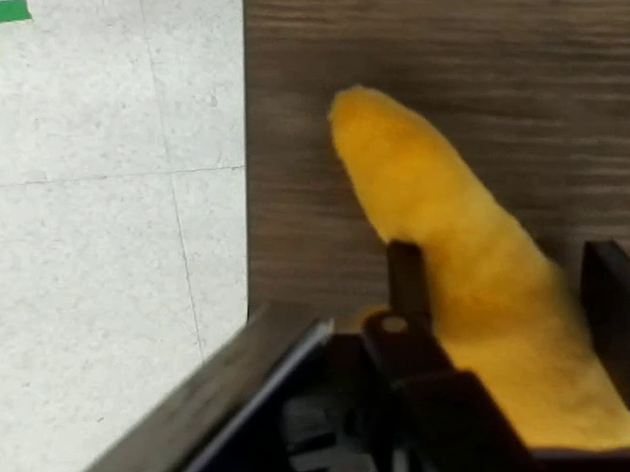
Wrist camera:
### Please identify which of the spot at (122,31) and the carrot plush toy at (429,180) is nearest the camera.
the carrot plush toy at (429,180)

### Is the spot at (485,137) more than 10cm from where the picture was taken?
yep

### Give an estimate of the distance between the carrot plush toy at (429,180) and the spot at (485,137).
roughly 2.9cm

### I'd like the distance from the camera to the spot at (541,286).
roughly 15.1cm

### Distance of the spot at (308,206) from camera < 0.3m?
yep

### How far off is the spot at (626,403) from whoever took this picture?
roughly 13.4cm

